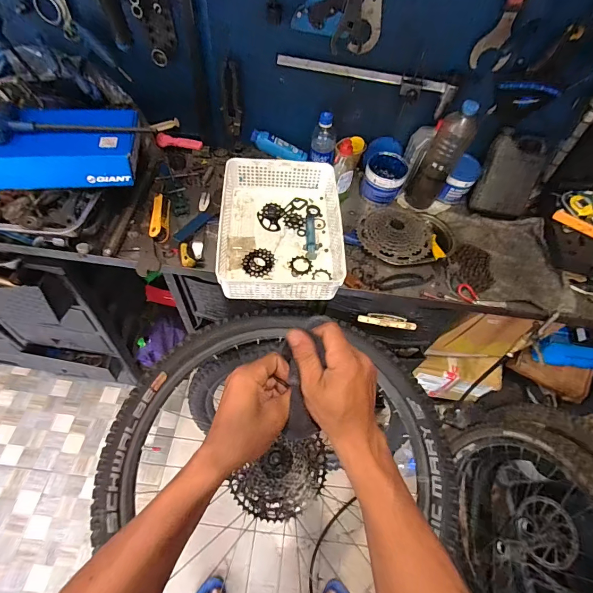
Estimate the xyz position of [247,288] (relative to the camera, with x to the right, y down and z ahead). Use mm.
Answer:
(-94, -15, 678)

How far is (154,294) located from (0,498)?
85.1 cm

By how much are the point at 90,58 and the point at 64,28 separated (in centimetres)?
6.2

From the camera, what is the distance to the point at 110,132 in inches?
28.11

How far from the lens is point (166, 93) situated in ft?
2.751

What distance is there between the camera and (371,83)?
2.591 ft

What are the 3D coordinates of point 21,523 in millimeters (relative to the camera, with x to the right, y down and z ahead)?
(-923, 760, 1187)

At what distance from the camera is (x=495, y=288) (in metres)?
0.798

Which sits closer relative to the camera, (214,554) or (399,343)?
(399,343)

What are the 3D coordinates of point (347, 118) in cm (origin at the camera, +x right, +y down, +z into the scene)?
(12.4, -42.9, 85.5)

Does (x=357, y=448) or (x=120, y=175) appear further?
(x=120, y=175)

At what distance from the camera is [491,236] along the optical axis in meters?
0.880

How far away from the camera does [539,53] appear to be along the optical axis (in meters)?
0.694

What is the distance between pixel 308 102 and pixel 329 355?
700 mm

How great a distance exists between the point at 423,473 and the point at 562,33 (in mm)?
858

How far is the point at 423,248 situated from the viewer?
808mm

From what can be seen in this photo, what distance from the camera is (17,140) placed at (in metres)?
0.688

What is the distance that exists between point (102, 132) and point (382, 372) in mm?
773

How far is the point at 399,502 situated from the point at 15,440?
5.014 ft

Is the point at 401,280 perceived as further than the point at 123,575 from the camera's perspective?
Yes

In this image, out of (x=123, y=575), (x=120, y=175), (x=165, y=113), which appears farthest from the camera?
(x=165, y=113)

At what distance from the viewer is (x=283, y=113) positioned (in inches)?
33.87

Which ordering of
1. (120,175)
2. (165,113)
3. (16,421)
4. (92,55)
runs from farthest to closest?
(16,421) → (165,113) → (92,55) → (120,175)
